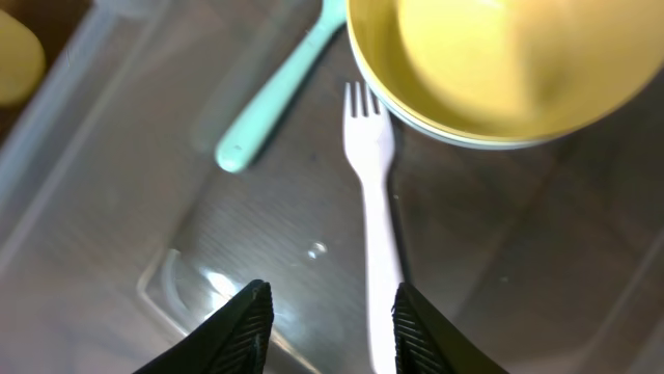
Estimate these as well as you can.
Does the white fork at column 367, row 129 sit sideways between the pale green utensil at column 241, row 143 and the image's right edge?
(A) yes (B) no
(A)
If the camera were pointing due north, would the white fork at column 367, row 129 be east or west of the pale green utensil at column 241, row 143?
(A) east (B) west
(A)
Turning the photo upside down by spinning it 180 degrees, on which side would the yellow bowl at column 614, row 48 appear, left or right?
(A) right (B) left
(B)
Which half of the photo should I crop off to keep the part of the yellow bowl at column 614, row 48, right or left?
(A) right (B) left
(B)
